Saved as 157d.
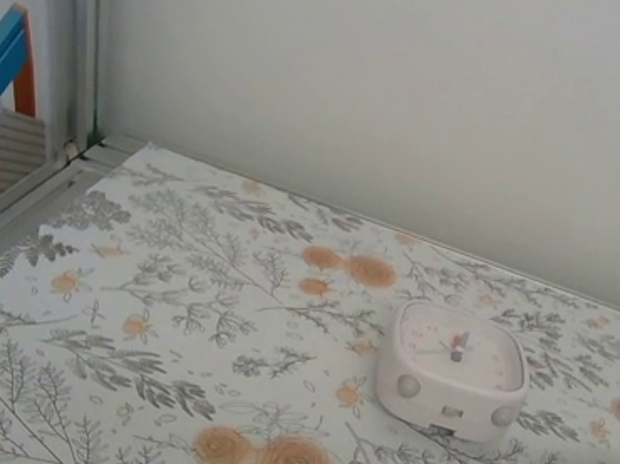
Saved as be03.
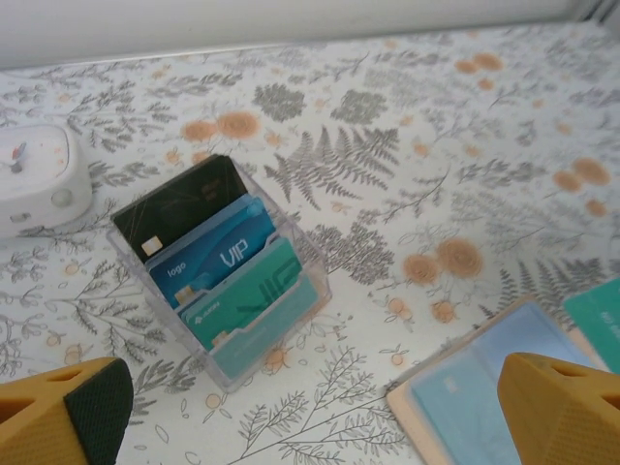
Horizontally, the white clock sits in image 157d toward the right.
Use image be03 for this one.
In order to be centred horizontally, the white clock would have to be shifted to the right.
